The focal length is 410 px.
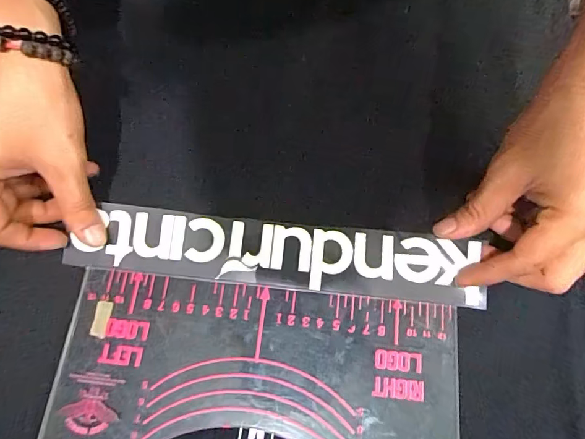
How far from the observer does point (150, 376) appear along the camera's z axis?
26.6cm

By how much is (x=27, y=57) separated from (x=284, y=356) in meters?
0.241

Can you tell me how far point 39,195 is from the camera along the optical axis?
0.301m

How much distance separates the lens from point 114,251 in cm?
29.6

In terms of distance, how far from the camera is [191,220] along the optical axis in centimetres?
29.8

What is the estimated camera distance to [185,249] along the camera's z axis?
0.965 ft

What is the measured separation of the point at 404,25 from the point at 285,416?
320 millimetres

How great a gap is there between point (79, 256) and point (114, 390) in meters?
0.098

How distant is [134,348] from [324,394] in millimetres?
129

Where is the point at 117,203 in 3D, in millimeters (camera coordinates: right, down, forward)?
(-129, -12, 303)

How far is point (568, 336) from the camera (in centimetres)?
26.7

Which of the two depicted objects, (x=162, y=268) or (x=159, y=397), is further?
(x=162, y=268)

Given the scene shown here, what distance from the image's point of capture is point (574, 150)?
224 millimetres

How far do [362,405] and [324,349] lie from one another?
4.1 centimetres

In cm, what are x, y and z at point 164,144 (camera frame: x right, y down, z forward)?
(-10.2, -5.9, 32.6)

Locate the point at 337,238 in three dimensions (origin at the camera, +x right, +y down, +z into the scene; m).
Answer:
(0.033, 0.014, 0.294)

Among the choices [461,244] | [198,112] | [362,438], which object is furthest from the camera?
[198,112]

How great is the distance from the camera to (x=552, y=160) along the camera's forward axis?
0.231 m

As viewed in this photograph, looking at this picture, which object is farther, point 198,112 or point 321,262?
point 198,112

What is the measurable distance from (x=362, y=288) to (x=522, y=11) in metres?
0.293

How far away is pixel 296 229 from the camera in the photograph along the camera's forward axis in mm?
296

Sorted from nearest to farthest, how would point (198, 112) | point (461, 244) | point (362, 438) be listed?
1. point (362, 438)
2. point (461, 244)
3. point (198, 112)
